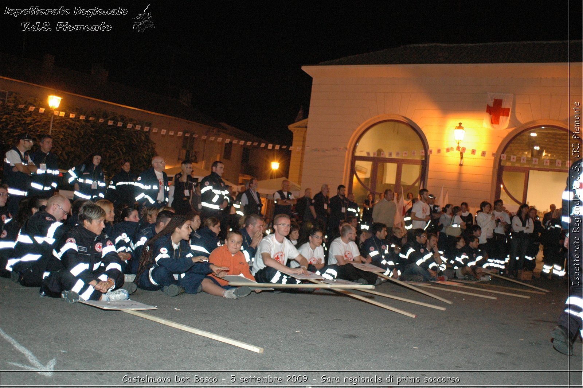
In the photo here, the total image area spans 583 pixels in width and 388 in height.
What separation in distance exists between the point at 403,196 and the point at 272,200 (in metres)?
4.80

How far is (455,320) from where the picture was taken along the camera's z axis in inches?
260

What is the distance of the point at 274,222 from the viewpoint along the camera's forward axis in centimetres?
775

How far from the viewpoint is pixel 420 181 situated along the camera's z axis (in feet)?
52.9

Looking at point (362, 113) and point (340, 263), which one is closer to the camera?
point (340, 263)

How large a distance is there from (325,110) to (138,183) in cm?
974

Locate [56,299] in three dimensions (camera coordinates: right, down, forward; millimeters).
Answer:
(-2694, 1204, 5820)

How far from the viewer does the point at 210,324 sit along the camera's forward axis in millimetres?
5328

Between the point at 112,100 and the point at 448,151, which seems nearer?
the point at 448,151

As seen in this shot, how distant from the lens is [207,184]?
31.3 ft

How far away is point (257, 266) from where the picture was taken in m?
7.73

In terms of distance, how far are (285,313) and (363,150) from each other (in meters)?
11.5

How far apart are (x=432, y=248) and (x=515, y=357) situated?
579cm

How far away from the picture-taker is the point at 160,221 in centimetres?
744

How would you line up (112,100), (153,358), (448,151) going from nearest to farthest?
(153,358) → (448,151) → (112,100)

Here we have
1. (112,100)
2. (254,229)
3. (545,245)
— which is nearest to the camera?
(254,229)

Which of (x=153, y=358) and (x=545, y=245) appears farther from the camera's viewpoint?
(x=545, y=245)

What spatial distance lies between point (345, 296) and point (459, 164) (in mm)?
8897

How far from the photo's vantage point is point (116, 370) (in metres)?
3.67

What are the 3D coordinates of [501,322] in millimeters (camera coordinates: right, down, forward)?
(2781, 1698, 6738)

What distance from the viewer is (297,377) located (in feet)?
12.7

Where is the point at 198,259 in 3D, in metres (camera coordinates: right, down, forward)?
(-1.21, 0.84, 6.58)

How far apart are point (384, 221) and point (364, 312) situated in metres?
6.75
